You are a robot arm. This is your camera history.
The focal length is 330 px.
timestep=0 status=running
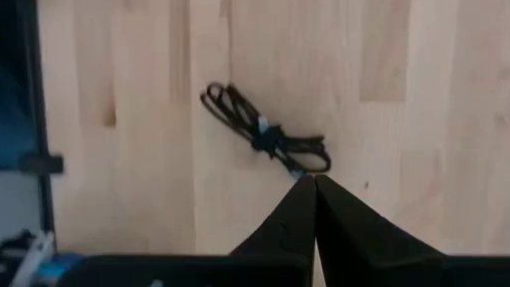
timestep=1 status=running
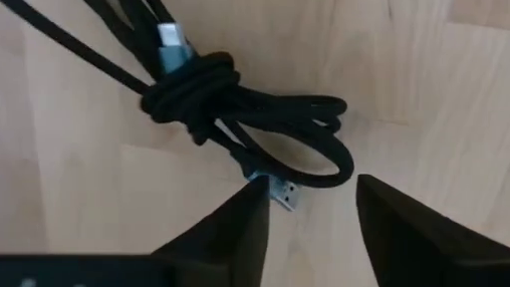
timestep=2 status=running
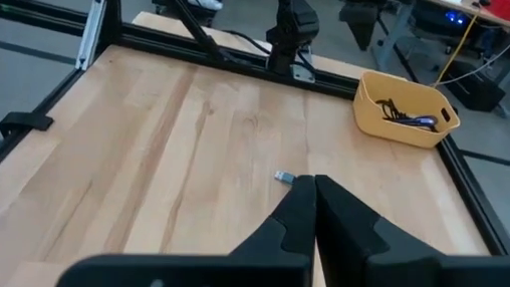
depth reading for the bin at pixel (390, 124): 24.2 in
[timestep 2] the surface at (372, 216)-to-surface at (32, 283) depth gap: 10.6 in
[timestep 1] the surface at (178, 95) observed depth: 4.0 in
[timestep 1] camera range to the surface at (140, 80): 5.7 in
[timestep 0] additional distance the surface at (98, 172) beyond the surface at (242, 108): 2.2 in
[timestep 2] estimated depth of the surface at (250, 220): 17.6 in
